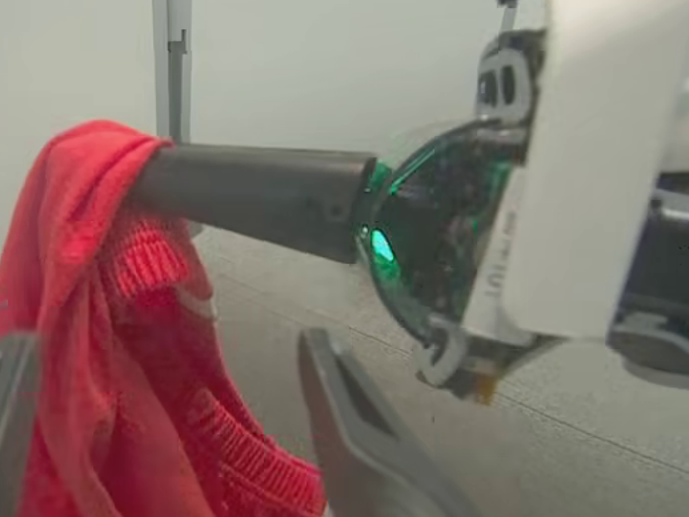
**From the camera, how far is the point at x=608, y=435?
A: 8.2 cm
B: 46.3 cm
C: 26.0 cm
D: 14.6 cm**
B

**does the camera sit more than 200 cm from the point at x=171, y=91
A: No
B: Yes**
A

**Tell me how far into the scene the point at x=339, y=289 sits, measured from the camera.
A: 28.4 cm
B: 57.6 cm**
B

